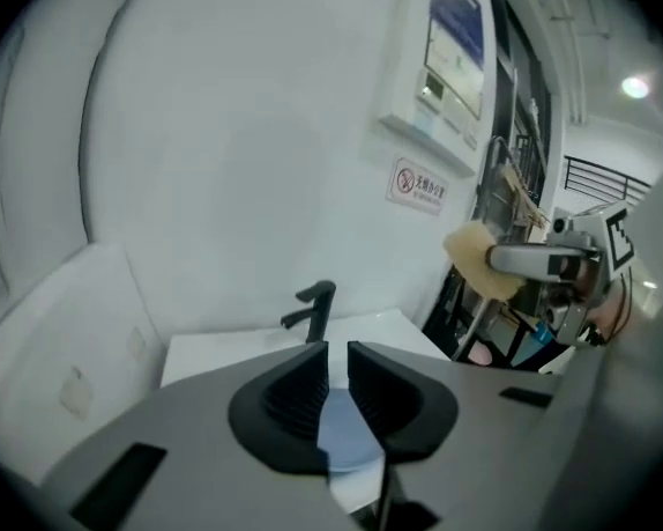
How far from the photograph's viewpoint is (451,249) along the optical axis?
16.8 cm

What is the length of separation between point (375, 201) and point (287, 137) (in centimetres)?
25.4

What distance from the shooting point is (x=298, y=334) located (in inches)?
17.61

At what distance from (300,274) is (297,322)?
122 millimetres

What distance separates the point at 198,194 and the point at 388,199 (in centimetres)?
43.1

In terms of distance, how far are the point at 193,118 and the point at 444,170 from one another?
65.1 centimetres

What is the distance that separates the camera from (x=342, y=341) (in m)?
0.463

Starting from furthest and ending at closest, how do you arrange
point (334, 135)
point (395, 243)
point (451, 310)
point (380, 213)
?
point (451, 310) → point (395, 243) → point (380, 213) → point (334, 135)

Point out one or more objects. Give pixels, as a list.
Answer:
- ceiling lamp (637,83)

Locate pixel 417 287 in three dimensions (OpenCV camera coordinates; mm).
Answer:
(333, 87, 635)

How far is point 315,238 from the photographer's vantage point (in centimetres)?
39.7

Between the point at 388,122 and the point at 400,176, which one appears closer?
the point at 388,122

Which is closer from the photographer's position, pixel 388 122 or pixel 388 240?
pixel 388 122

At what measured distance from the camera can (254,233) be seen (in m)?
0.335

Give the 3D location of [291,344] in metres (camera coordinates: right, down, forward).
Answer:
(-0.101, 0.201, 0.419)

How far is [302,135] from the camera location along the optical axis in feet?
0.927

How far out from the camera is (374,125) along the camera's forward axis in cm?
32.1

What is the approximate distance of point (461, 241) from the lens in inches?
6.09
